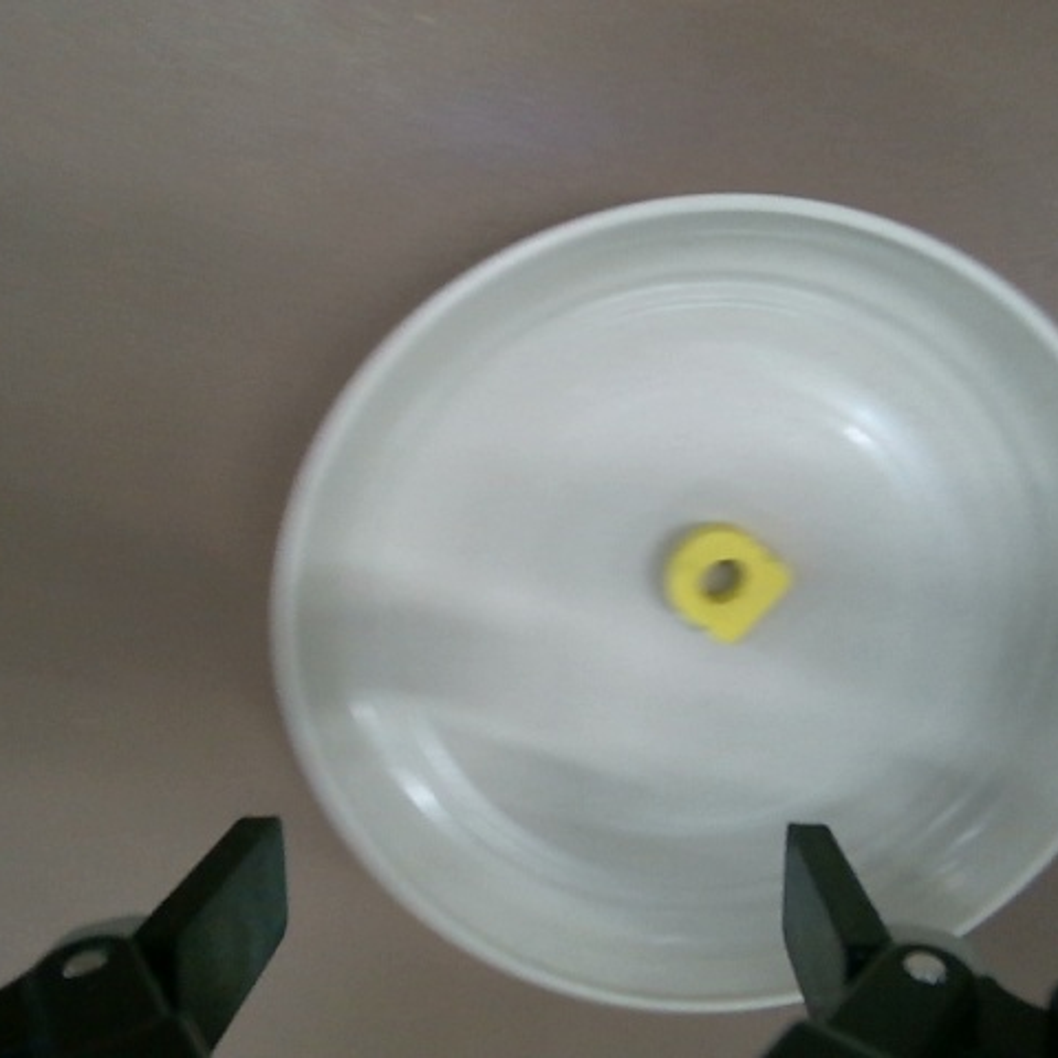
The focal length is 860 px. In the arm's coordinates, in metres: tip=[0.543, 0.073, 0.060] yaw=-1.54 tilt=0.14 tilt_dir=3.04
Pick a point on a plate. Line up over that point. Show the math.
Plate: pixel (571, 770)
Spot straight below the gripper: (557, 709)
Error right in the picture ≈ 0.002 m
Error up in the picture ≈ -0.017 m
Picture right, in the arm's axes = (cos(yaw), sin(yaw)) = (cos(-1.54), sin(-1.54)) = (0.031, -1.000)
Picture up, in the arm's axes = (-sin(yaw), cos(yaw)) = (1.000, 0.031)
Move = error right × picture right + error up × picture up = 0.002 × (0.031, -1.000) + (-0.017) × (1.000, 0.031) = (-0.017, -0.003) m
Target = tip + move = (0.543, 0.073) + (-0.017, -0.003) = (0.526, 0.070) m
Distance to move = √((-0.017)² + (-0.003)²) = 0.017 m
Already lined up (within 0.02 m)? 0.017 < 0.02, so yes
